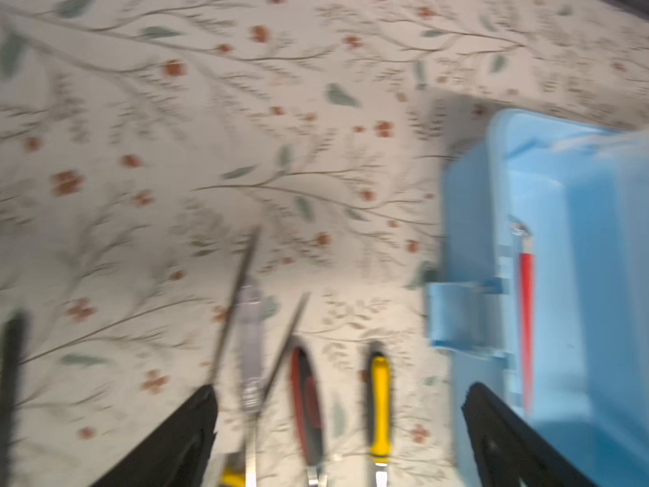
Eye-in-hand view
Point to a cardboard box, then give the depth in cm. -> can't see any cardboard box
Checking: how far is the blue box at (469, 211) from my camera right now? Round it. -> 20 cm
